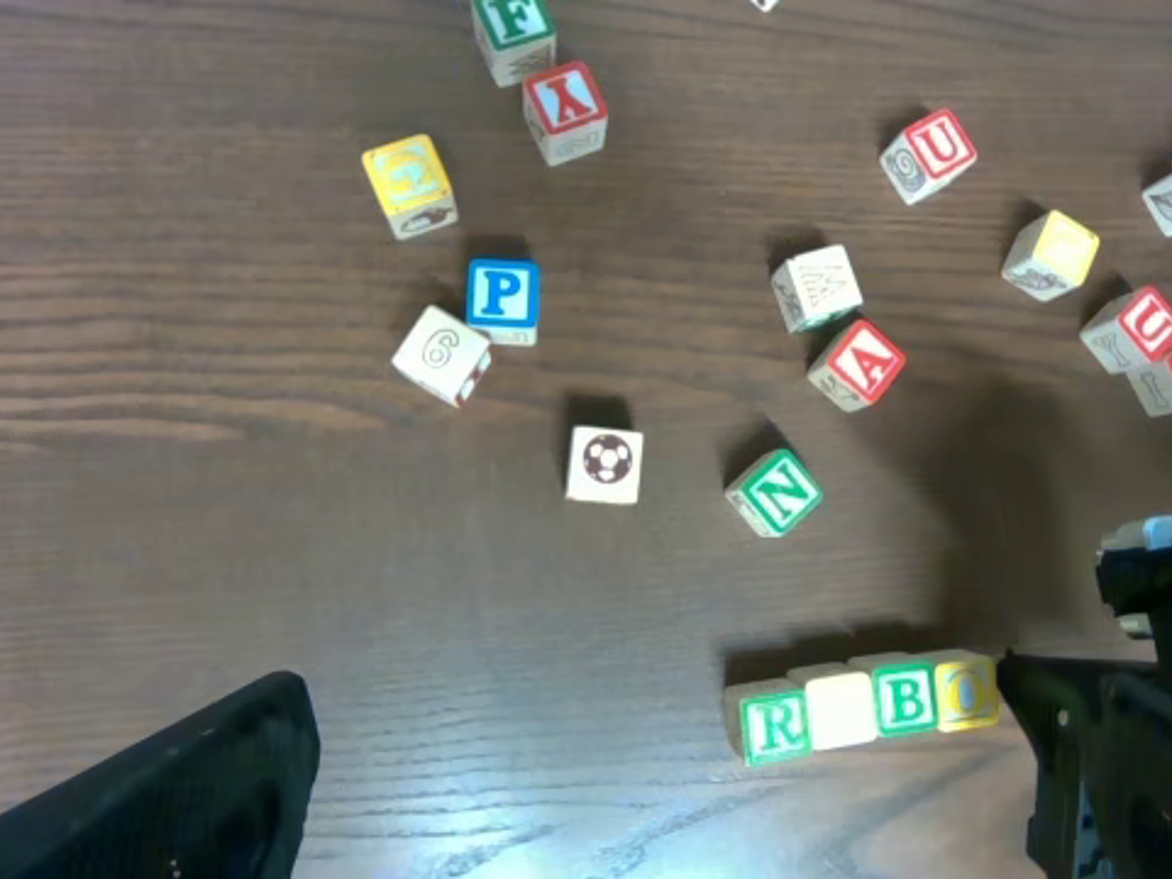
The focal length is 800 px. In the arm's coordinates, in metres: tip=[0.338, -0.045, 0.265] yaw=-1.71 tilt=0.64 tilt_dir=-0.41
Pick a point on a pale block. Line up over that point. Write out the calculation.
Pale block: at (606, 450)
Spot straight below the gripper: (568, 607)
Offset right in the image ≈ 0.013 m
Offset up in the image ≈ 0.067 m
Image right, in the arm's axes = (cos(yaw), sin(yaw)) = (cos(-1.71), sin(-1.71)) = (-0.139, -0.990)
Image up, in the arm's axes = (-sin(yaw), cos(yaw)) = (0.990, -0.139)
Move = offset right · image right + offset up · image up = 0.013 · (-0.139, -0.990) + 0.067 · (0.990, -0.139) = (0.065, -0.022) m
Goal = tip + move = (0.338, -0.045) + (0.065, -0.022) = (0.403, -0.067) m
Distance to move = √(0.065² + (-0.022)²) = 0.069 m
Lined up already (within 0.02 m)? 0.069 ≥ 0.02, so no
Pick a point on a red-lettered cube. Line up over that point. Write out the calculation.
Red-lettered cube: at (858, 367)
Spot straight below the gripper: (568, 607)
Offset right in the image ≈ 0.127 m
Offset up in the image ≈ 0.111 m
Image right, in the arm's axes = (cos(yaw), sin(yaw)) = (cos(-1.71), sin(-1.71)) = (-0.139, -0.990)
Image up, in the arm's axes = (-sin(yaw), cos(yaw)) = (0.990, -0.139)
Move = offset right · image right + offset up · image up = 0.127 · (-0.139, -0.990) + 0.111 · (0.990, -0.139) = (0.092, -0.141) m
Goal = tip + move = (0.338, -0.045) + (0.092, -0.141) = (0.430, -0.186) m
Distance to move = √(0.092² + (-0.141)²) = 0.168 m
Lined up already (within 0.02 m)? 0.168 ≥ 0.02, so no
